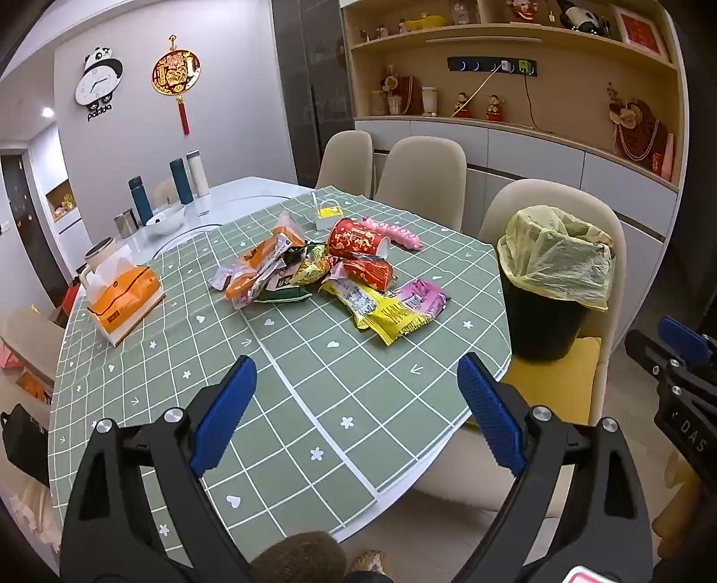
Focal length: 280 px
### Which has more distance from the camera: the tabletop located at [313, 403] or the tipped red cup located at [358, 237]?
tipped red cup

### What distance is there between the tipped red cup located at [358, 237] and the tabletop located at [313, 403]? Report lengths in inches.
10.3

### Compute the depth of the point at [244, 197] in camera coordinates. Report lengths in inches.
37.4

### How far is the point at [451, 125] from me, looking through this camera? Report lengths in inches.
40.3

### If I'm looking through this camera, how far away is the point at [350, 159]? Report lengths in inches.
56.7

